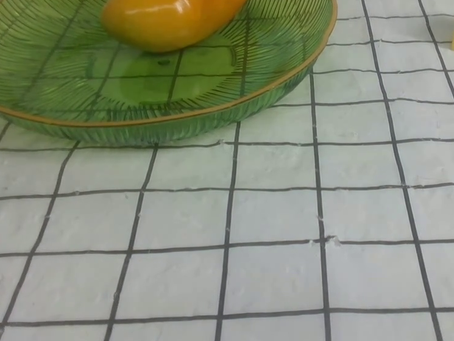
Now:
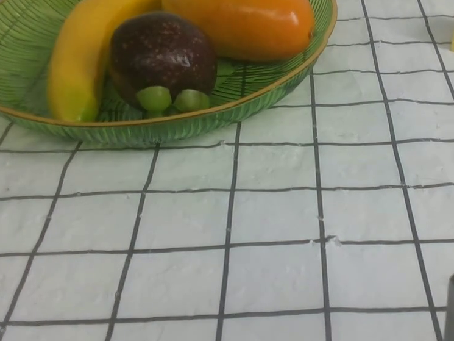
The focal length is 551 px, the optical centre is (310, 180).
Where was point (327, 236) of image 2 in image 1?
[327, 236]
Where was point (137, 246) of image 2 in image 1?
[136, 246]
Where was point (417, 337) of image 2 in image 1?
[417, 338]
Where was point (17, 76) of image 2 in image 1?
[16, 75]
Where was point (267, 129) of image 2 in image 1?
[267, 129]
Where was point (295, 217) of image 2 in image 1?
[294, 217]
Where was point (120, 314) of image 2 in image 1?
[119, 315]
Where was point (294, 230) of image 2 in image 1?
[293, 230]
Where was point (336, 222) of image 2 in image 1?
[335, 222]
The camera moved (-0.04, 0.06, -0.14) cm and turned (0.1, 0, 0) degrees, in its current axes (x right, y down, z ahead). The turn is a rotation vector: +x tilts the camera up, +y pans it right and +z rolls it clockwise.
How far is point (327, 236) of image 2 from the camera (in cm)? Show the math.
In image 1: (327, 236)
Lens distortion: small
With the camera's turn undone = (327, 236) rotated by (-0.1, 0, 0) degrees = (327, 237)
Shift in y = 237 - 236 = 1 px, too small to triangulate
Depth ≈ 28.2 cm
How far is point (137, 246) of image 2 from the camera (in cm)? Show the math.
In image 1: (136, 246)
Lens distortion: small
With the camera's turn undone = (136, 246) rotated by (-0.1, 0, 0) degrees = (136, 247)
Shift in x = 136 - 137 = -1 px, too small to triangulate
Depth ≈ 28.1 cm
